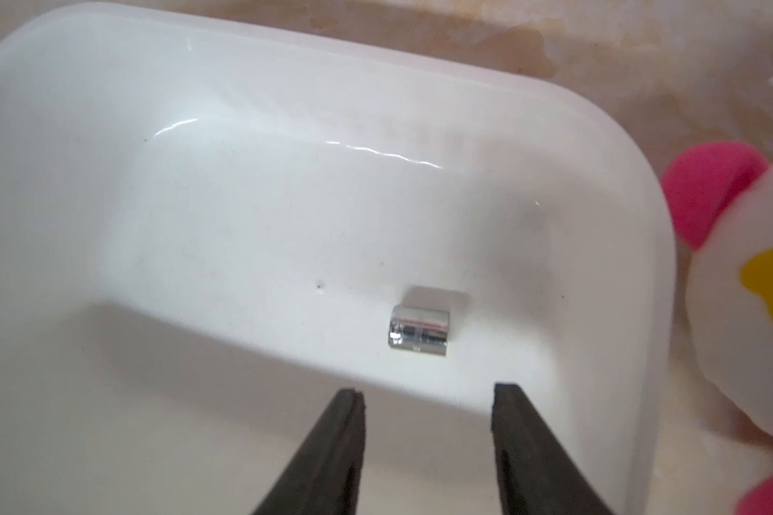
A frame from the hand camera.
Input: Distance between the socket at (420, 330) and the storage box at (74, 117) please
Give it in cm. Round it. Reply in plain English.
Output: The distance of the socket at (420, 330) from the storage box at (74, 117) is about 18 cm.
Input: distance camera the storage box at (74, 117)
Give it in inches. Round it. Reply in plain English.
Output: In camera coordinates, the storage box at (74, 117) has a depth of 6 in.
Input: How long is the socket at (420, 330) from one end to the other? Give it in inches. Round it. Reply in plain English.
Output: The real-world length of the socket at (420, 330) comes to approximately 1 in.
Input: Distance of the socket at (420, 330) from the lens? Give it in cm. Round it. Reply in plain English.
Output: The range from the camera to the socket at (420, 330) is 16 cm.
